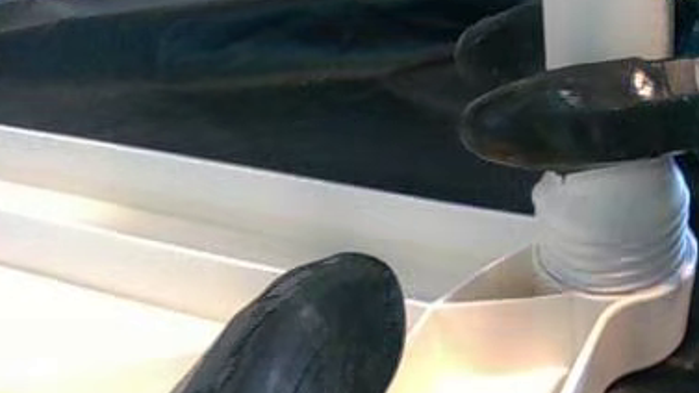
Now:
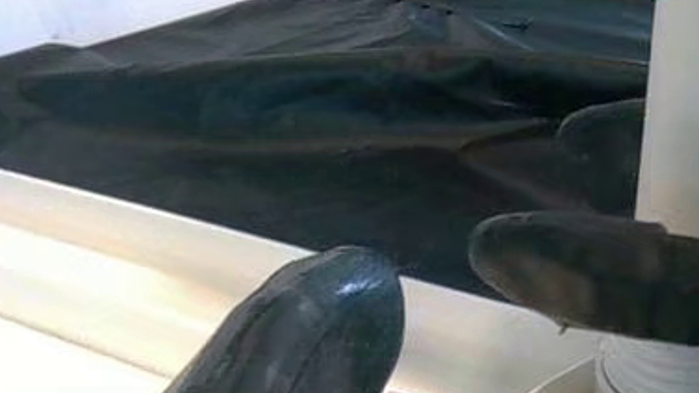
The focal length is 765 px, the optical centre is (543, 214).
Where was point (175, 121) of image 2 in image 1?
[133, 63]
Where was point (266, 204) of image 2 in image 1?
[226, 137]
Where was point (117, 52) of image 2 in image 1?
[80, 1]
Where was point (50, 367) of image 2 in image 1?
[20, 296]
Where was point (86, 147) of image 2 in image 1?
[48, 94]
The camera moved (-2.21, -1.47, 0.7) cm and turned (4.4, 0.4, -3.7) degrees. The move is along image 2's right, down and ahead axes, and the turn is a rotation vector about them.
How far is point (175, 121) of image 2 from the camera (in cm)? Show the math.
Same point in image 1: (133, 63)
Lens distortion: small
Without the rotation = (133, 63) rotated by (-4.4, -0.4, 3.7) degrees = (140, 97)
Parallax in x = 140 - 175 = -35 px
Pixels from centre = 140 - 543 = -403 px
Depth = (focal length * move right - pixels from centre * move ahead) / parallax = (765 * (-2.21) - (-403) * 0.7) / (-35) = (-1690.65 - (-282.1)) / (-35) = -1408.55 / (-35) = 40.2 cm
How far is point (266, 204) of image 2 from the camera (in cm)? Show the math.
Same point in image 1: (226, 137)
Lens distortion: small
Without the rotation = (226, 137) rotated by (-4.4, -0.4, 3.7) degrees = (225, 175)
Parallax in x = 225 - 266 = -41 px
Pixels from centre = 225 - 543 = -318 px
Depth = (focal length * move right - pixels from centre * move ahead) / parallax = (765 * (-2.21) - (-318) * 0.7) / (-41) = (-1690.65 - (-222.6)) / (-41) = -1468.05 / (-41) = 35.8 cm
